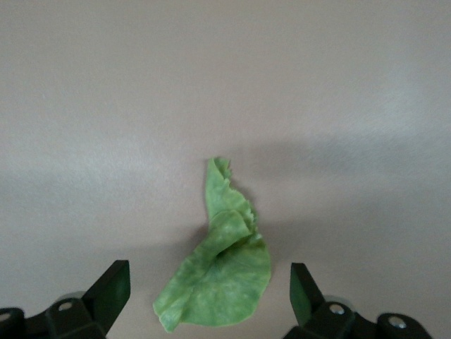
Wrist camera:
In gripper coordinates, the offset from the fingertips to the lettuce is 1 millimetre right, 41 millimetres down and 64 millimetres forward.
